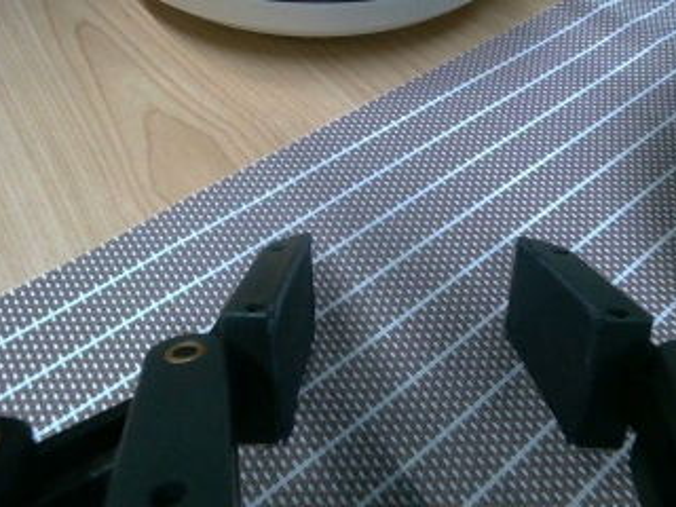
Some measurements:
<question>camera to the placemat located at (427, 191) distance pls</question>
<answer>Somewhere near 12.9 cm.</answer>
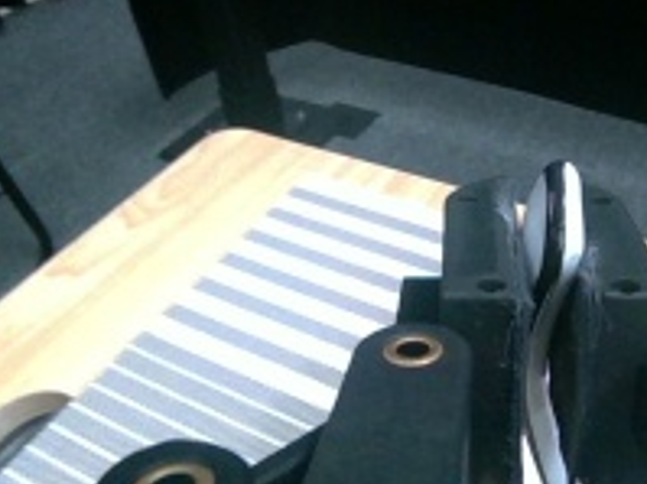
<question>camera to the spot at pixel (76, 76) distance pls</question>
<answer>Somewhere near 191.7 cm.</answer>
